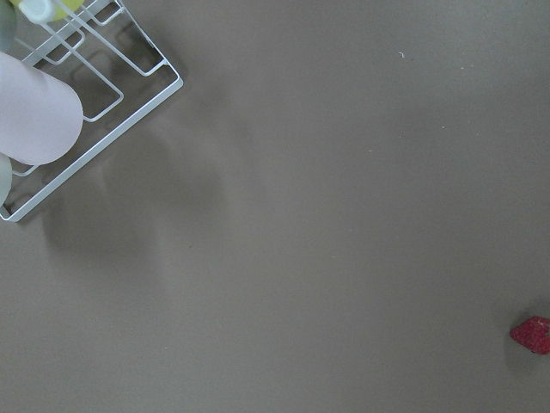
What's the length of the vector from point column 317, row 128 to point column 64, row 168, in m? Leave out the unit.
0.260
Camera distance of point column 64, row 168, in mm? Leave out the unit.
407
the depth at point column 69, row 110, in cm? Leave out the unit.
31.2
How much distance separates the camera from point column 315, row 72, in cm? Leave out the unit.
40.5
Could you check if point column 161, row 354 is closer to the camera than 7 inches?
No
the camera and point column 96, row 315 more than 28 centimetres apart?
Yes
